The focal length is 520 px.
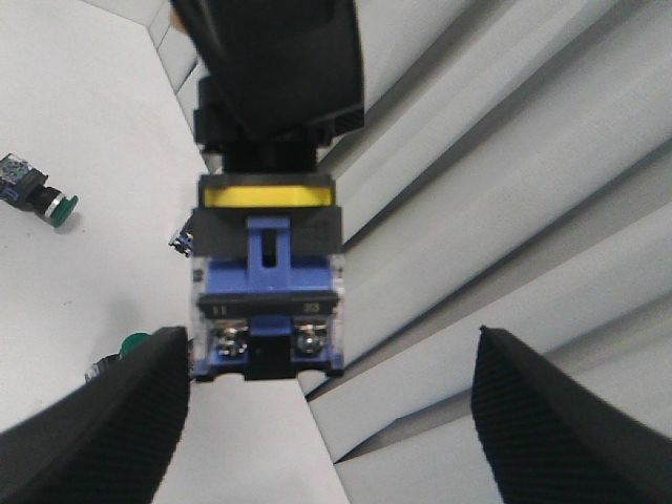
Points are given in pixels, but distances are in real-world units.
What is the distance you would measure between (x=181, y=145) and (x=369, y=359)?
1.374ft

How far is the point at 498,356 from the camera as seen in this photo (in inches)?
4.04

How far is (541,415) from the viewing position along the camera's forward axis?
0.283 feet

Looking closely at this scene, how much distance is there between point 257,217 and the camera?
0.311ft

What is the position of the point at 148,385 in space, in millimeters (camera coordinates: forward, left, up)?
(91, 32, -26)

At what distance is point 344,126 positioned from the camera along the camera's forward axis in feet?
0.359

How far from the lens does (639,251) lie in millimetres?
407

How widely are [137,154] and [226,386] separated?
0.328m

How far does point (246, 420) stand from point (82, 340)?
193 mm

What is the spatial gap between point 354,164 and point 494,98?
0.164 m

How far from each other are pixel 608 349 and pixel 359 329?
249 mm

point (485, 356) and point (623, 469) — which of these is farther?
point (485, 356)

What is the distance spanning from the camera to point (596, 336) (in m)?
0.466

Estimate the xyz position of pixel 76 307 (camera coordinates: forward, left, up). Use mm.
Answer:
(508, 250, -66)

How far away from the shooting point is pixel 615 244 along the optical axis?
416 mm

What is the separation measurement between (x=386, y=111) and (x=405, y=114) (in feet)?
0.186

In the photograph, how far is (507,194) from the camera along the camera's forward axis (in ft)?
1.541

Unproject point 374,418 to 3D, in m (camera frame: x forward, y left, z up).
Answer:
(0.580, -0.047, -0.200)

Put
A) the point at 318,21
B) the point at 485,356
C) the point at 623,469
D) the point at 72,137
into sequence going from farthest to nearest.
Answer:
the point at 72,137, the point at 485,356, the point at 318,21, the point at 623,469

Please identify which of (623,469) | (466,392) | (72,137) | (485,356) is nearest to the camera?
(623,469)

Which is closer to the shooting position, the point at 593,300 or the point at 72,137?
the point at 593,300

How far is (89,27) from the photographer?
77.2 centimetres

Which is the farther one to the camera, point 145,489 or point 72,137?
point 72,137
